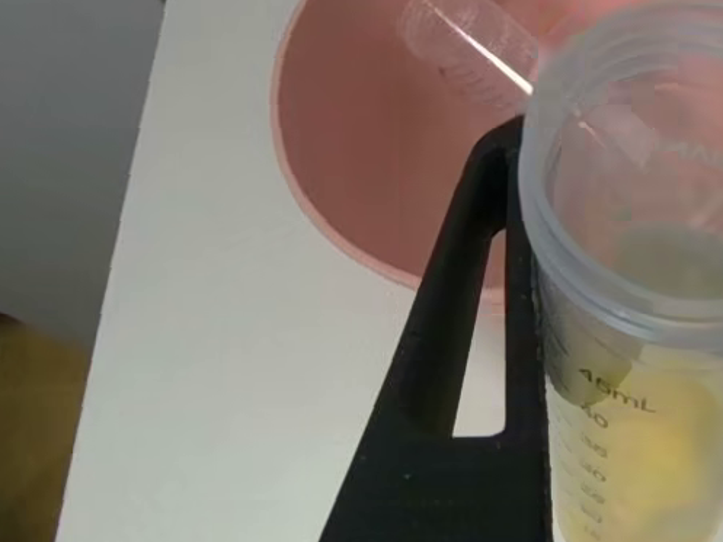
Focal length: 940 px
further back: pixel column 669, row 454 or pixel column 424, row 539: Pixel column 669, row 454.
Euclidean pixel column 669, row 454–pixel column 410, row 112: 22.6 centimetres.
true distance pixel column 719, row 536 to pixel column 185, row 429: 17.9 centimetres.
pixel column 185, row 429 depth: 34.1 centimetres.
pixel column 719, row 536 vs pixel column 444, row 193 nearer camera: Pixel column 719, row 536.
